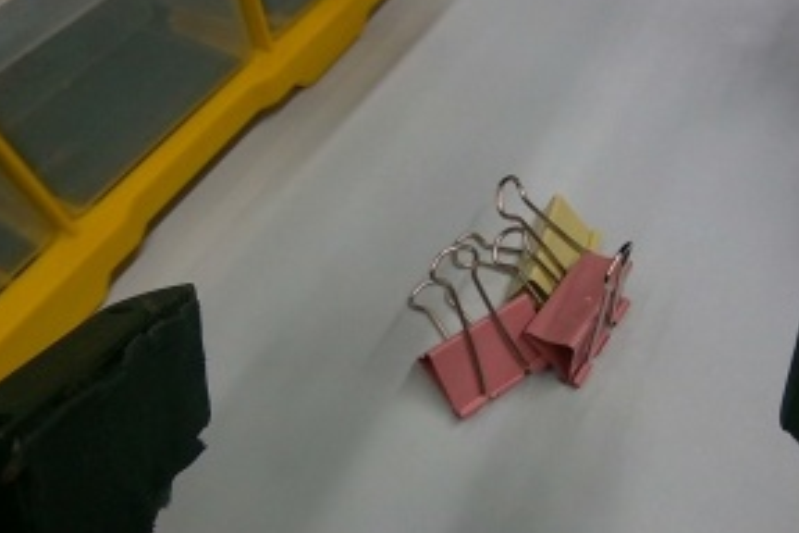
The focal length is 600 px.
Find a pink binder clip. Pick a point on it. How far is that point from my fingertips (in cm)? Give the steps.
Where the fingertips would meet: at (489, 329), depth ≈ 11.4 cm
Pink binder clip: at (586, 306), depth ≈ 20.3 cm
Ahead = object depth − fingertip depth = 20.3 − 11.4 = 8.9 cm
Right of the fingertips ≈ 4.0 cm
Down from the fingertips ≈ -0.2 cm
Straight-line distance = √(ahead² + right² + down²) = √(8.9² + 4.0² + (-0.2)²) = 9.8 cm
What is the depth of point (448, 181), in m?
0.266
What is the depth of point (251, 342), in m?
0.224
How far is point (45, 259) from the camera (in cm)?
21.5
